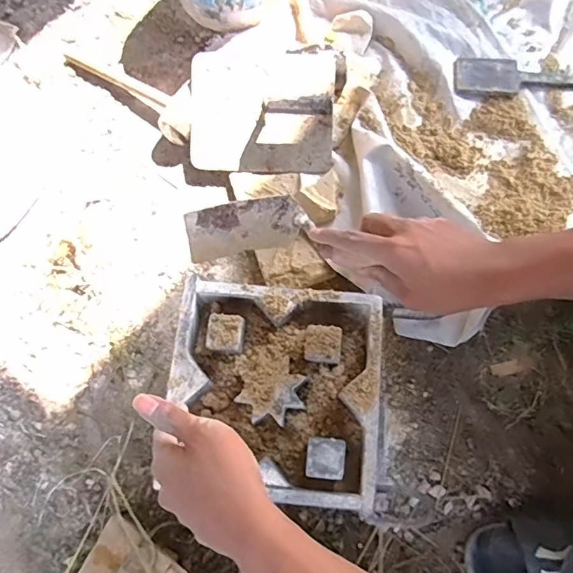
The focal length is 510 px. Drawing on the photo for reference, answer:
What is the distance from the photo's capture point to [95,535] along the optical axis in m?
0.63

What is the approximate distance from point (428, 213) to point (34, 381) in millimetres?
584

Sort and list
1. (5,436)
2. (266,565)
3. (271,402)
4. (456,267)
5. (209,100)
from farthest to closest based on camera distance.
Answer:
1. (209,100)
2. (5,436)
3. (271,402)
4. (456,267)
5. (266,565)

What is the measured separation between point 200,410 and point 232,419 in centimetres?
4.1

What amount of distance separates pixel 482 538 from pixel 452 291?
366mm

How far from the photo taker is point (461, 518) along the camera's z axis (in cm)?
62.9

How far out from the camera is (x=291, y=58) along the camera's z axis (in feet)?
2.46

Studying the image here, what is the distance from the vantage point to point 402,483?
646mm

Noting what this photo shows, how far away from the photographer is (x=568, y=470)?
0.63 metres

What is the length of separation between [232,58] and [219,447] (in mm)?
591

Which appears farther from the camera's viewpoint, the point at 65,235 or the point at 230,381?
the point at 65,235

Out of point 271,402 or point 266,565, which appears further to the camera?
point 271,402

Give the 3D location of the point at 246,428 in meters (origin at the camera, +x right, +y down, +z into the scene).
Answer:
(-0.044, 0.157, 0.564)

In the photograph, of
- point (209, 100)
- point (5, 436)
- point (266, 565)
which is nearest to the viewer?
point (266, 565)

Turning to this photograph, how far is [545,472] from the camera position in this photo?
63.2 cm

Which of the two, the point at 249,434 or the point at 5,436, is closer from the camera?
the point at 249,434

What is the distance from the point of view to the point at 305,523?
63.1 centimetres

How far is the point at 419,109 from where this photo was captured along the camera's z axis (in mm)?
803

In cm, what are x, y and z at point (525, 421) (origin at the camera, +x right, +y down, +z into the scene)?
(30.8, 17.4, 65.6)

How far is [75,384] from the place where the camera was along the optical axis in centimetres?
69.8

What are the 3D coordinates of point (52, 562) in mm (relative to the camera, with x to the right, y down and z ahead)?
(-293, 346, 638)

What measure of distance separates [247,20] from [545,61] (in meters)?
0.48

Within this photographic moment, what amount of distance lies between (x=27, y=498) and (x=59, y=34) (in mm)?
737
